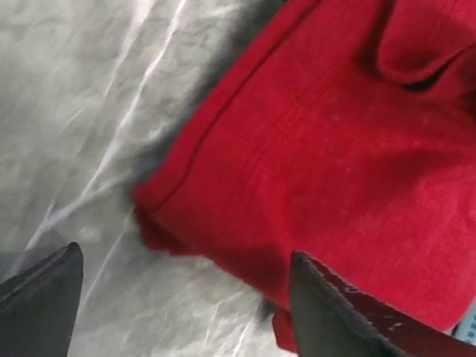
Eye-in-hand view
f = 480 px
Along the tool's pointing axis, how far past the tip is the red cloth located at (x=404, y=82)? About 41 millimeters
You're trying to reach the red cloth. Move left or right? Right
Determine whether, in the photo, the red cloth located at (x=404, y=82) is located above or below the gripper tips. Above
